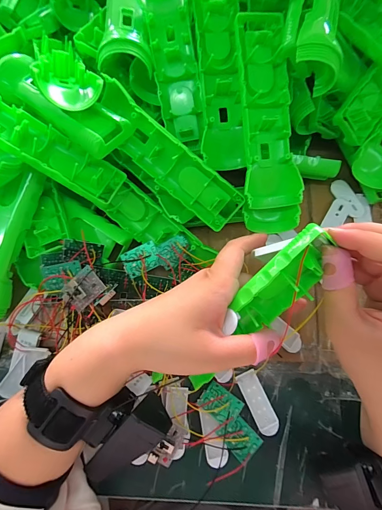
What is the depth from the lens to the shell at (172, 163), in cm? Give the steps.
Opposite edges: (100, 99), (231, 218)
Real size parallel to the image plane ≈ 16.2 cm
Size in the image = √((231 - 100)² + (218 - 99)²) = 177 px
Focal length ≈ 290 px
Distance = focal length × real size / size in the image = 290 × 16.2 / 177 = 26.5 cm
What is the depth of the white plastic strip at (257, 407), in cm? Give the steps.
Opposite edges: (244, 372), (274, 435)
Real size parallel to the image plane ≈ 6.7 cm
Size in the image = √((274 - 244)² + (435 - 372)²) = 70 px
Distance = focal length × real size / size in the image = 290 × 6.7 / 70 = 27.8 cm
